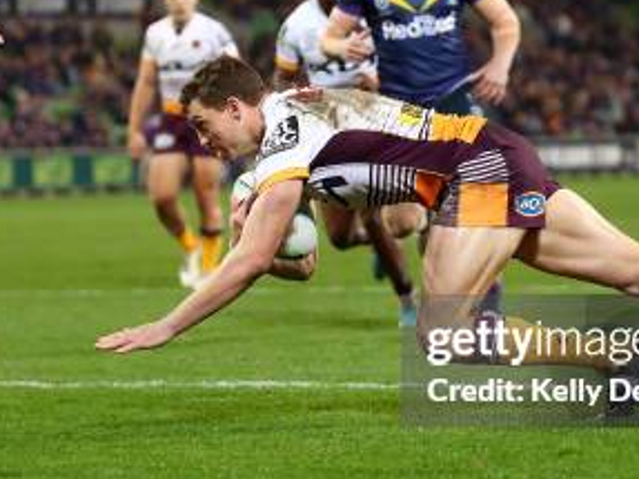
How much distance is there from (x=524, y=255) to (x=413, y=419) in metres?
0.87

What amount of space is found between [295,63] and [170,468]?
774 centimetres

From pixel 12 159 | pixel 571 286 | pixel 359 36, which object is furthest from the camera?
pixel 12 159

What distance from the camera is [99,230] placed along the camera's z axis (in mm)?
29311

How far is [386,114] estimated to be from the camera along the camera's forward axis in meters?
9.11

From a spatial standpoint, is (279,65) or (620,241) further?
(279,65)

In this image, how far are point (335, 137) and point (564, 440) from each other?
1.52 meters

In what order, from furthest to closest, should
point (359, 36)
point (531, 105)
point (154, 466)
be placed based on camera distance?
point (531, 105), point (359, 36), point (154, 466)

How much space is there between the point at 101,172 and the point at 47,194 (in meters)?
1.49

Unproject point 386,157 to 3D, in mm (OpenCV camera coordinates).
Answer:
(273, -337, 9058)

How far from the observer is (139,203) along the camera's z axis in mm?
38194

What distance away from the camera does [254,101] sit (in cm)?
878

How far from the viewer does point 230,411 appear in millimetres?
10193

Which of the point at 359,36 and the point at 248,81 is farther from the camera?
the point at 359,36

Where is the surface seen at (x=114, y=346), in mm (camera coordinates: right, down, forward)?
(-731, 381, 7884)

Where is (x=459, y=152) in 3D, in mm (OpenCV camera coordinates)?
(583, -361, 9196)

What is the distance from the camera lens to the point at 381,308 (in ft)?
53.8

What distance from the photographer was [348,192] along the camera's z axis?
9.00 meters

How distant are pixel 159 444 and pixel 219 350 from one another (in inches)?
168

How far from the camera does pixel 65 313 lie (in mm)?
16648

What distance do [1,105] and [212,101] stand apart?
131 ft

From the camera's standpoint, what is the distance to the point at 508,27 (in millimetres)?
12906

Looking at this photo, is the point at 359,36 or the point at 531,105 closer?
the point at 359,36
